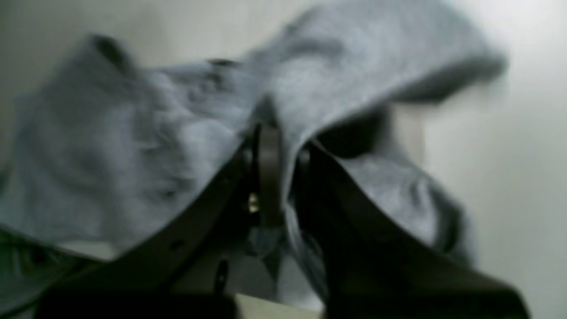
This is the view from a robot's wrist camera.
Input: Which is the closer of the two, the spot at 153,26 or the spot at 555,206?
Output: the spot at 555,206
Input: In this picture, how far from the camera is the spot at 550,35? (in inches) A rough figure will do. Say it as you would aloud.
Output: seven inches
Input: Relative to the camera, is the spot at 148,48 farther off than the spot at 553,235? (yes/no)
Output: yes
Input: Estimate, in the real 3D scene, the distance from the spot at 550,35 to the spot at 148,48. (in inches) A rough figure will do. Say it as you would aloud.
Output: thirteen inches
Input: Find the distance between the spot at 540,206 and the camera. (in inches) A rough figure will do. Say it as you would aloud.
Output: seven inches
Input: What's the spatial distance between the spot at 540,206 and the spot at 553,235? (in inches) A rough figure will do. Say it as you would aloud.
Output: one inch
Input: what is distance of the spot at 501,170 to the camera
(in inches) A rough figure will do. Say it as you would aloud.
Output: seven inches
